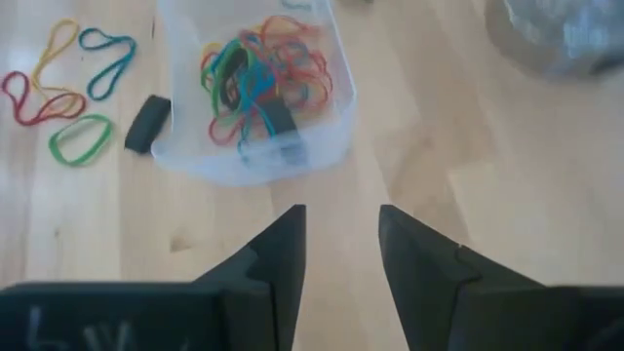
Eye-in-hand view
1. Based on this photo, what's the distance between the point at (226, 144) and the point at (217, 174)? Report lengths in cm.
4.3 cm
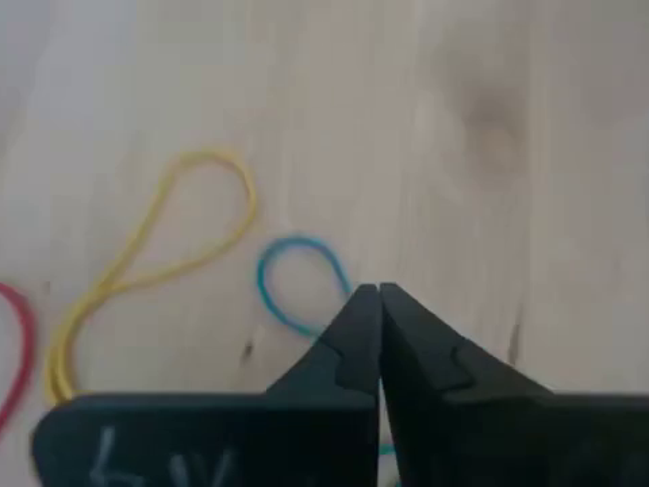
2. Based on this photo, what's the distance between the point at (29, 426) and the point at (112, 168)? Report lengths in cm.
8.4 cm
